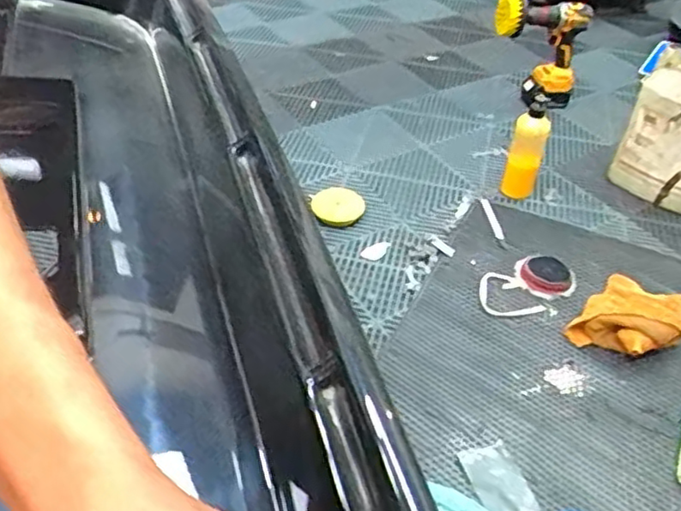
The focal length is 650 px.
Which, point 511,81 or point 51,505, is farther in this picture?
point 511,81

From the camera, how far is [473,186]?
1347 mm

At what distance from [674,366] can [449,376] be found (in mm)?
350

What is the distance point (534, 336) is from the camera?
1033 mm

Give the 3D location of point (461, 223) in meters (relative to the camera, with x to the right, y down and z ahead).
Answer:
(0.232, -0.061, 1.242)

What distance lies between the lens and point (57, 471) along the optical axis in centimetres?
20.3

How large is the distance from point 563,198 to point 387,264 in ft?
1.42

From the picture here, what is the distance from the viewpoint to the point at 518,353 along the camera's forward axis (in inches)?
39.88

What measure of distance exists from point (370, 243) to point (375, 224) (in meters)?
0.09

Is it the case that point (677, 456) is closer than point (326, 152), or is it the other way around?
point (677, 456)

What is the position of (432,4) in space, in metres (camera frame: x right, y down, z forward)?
(0.317, -0.863, 2.239)

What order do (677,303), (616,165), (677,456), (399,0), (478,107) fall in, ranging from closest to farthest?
(677,456) < (677,303) < (616,165) < (478,107) < (399,0)

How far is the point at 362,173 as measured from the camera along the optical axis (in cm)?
136.4

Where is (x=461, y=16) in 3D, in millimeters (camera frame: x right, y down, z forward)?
(396, -779, 2123)

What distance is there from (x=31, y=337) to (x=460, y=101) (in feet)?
4.85

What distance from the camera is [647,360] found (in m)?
1.00

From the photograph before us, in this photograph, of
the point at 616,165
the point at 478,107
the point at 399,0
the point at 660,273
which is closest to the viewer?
the point at 660,273

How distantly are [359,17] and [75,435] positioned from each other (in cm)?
199.4

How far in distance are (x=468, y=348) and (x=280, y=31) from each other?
1.62 meters

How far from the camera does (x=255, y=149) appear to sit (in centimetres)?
54.7

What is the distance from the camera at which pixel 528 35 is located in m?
1.65

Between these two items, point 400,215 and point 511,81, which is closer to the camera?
point 400,215

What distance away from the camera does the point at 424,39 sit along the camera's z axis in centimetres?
180.6
